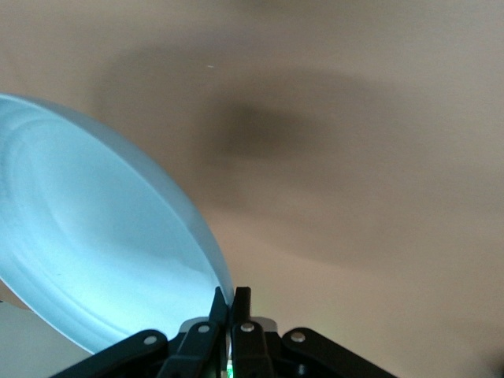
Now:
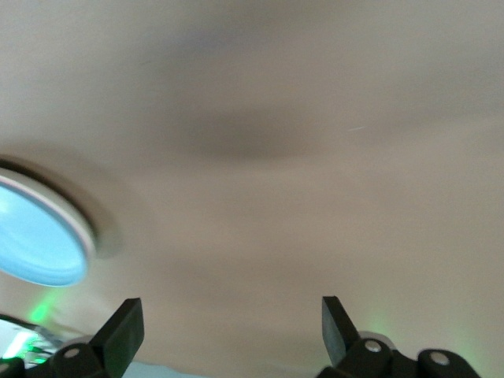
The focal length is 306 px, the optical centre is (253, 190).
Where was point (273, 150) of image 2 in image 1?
[133, 70]
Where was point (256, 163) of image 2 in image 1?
[117, 80]
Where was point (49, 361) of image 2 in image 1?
on the gripper
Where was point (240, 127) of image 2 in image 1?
[102, 33]
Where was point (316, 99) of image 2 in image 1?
[171, 21]
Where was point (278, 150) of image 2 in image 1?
[137, 70]
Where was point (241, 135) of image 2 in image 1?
[103, 44]
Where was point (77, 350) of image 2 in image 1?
on the gripper
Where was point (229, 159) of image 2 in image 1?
[92, 69]
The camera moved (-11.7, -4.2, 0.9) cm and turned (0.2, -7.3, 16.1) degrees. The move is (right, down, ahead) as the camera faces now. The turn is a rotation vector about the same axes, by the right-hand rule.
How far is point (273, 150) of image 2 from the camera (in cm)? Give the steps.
Match in image 1: (133, 70)
Lens distortion: small
Corrected for the turn = (133, 70) rotated by (-0.2, 7.3, -16.1) degrees = (149, 108)
Shift in x = 149 - 273 = -124 px
Pixels from centre = 149 - 253 = -104 px
Depth = (focal length · move right - pixels from centre · move ahead) / shift = (306 · (-11.7) - (-104) · 0.9) / (-124) = (-3580.2 - (-93.6)) / (-124) = -3486.6 / (-124) = 28.1 cm
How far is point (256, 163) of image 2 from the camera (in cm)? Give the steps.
Match in image 1: (117, 80)
Lens distortion: small
Corrected for the turn = (117, 80) rotated by (-0.2, 7.3, -16.1) degrees = (138, 121)
Shift in x = 138 - 256 = -118 px
Pixels from centre = 138 - 253 = -115 px
Depth = (focal length · move right - pixels from centre · move ahead) / shift = (306 · (-11.7) - (-115) · 0.9) / (-118) = (-3580.2 - (-103.5)) / (-118) = -3476.7 / (-118) = 29.5 cm
